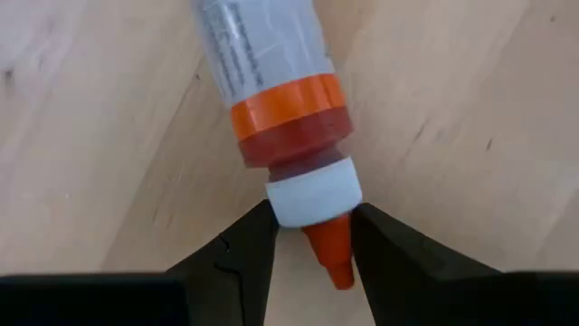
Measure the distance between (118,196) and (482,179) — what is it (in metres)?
0.13

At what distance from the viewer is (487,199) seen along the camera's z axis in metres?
0.10

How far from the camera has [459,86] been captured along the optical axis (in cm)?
9.7

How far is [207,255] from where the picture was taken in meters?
0.07

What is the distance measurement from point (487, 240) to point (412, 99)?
55 mm

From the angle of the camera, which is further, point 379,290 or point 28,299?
point 379,290

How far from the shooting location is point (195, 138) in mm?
102

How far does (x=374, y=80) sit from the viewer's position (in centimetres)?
9.8

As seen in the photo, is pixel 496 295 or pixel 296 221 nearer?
pixel 496 295

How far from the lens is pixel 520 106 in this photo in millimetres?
97

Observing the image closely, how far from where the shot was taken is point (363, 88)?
0.323 ft

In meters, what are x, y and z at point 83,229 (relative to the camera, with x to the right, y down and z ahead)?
(-0.075, 0.025, 0.107)

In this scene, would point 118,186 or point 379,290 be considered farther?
point 118,186

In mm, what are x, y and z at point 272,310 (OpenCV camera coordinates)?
(-5, 54, 105)

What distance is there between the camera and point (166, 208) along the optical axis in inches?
4.12

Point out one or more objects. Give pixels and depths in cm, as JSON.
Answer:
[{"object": "red bottle", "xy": [281, 100], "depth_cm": 8.1}, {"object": "sauce bottle", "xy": [281, 118], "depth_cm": 8.1}]

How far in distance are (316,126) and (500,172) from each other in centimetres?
6.8

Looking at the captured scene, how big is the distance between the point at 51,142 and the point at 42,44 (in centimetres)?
3.4
